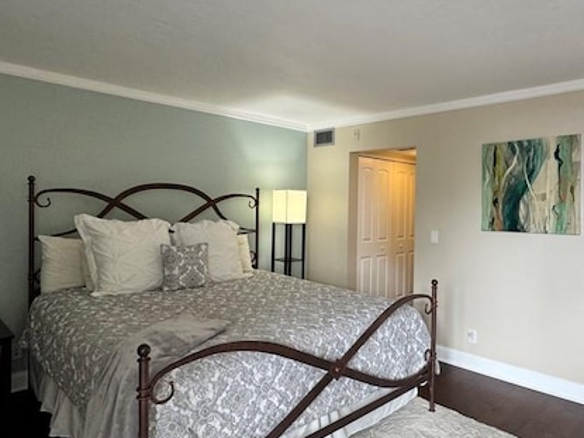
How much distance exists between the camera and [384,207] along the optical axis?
5.30 m

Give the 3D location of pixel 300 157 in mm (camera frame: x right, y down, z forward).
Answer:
(131, -772, 5265)

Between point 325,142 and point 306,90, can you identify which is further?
point 325,142

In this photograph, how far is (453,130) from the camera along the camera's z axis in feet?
12.7

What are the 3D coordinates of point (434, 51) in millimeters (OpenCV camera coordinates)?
(928, -1085, 2640)

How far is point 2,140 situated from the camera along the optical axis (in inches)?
133

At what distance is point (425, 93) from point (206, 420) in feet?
10.1

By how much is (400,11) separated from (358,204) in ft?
9.66

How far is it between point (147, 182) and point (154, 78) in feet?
3.20

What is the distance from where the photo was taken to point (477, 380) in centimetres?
352

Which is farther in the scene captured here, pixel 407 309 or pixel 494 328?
pixel 494 328

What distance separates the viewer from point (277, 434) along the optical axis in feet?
6.72

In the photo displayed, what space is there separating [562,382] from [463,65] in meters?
2.58

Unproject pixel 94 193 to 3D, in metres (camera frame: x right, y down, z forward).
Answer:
(-1.62, -0.22, 3.75)

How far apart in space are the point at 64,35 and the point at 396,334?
2.78 m

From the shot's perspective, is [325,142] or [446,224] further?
[325,142]

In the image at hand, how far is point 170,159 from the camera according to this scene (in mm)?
4209

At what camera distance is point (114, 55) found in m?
3.05

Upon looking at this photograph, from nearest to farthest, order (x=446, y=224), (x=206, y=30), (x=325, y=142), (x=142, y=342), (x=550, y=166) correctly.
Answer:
(x=142, y=342) < (x=206, y=30) < (x=550, y=166) < (x=446, y=224) < (x=325, y=142)

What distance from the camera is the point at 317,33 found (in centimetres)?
246

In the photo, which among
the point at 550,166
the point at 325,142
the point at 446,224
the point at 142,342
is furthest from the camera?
the point at 325,142

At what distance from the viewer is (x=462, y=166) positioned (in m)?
3.82

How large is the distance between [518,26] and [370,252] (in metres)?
3.28
